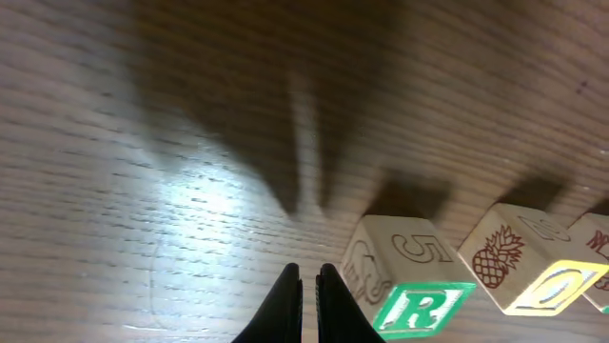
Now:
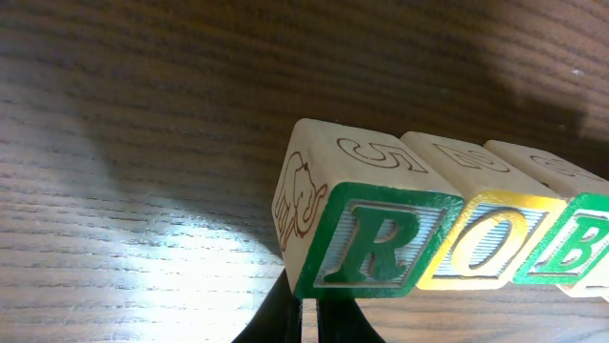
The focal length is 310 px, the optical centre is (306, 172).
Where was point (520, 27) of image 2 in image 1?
[568, 121]
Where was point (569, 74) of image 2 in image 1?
[597, 154]
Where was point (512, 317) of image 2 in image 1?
[516, 328]
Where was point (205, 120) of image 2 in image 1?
[342, 171]
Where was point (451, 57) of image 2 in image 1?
[516, 139]
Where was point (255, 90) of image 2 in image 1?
[381, 154]
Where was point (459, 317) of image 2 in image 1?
[475, 324]
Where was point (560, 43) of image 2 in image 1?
[595, 133]
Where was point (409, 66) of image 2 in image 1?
[487, 143]
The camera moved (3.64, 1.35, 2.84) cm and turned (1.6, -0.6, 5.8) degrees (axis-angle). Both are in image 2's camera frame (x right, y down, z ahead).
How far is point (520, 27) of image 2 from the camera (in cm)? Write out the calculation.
Match in image 1: (568, 121)
Lens distortion: small
Corrected for the turn = (568, 121) rotated by (-1.6, 0.6, -5.8) degrees = (566, 103)
Parallax in y = 103 - 27 = 76 px
Pixels from centre = 103 - 172 = -69 px
Depth = (focal length * move down - pixels from centre * move ahead) / parallax = (310 * 1.35 - (-69) * 2.84) / 76 = (418.5 - (-195.96)) / 76 = 614.46 / 76 = 8.1 cm
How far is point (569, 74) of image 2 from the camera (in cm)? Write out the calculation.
Match in image 1: (597, 154)
Lens distortion: small
Corrected for the turn = (597, 154) rotated by (-1.6, 0.6, -5.8) degrees = (599, 133)
Parallax in y = 133 - 74 = 59 px
Pixels from centre = 133 - 172 = -39 px
Depth = (focal length * move down - pixels from centre * move ahead) / parallax = (310 * 1.35 - (-39) * 2.84) / 59 = (418.5 - (-110.76)) / 59 = 529.26 / 59 = 9.0 cm
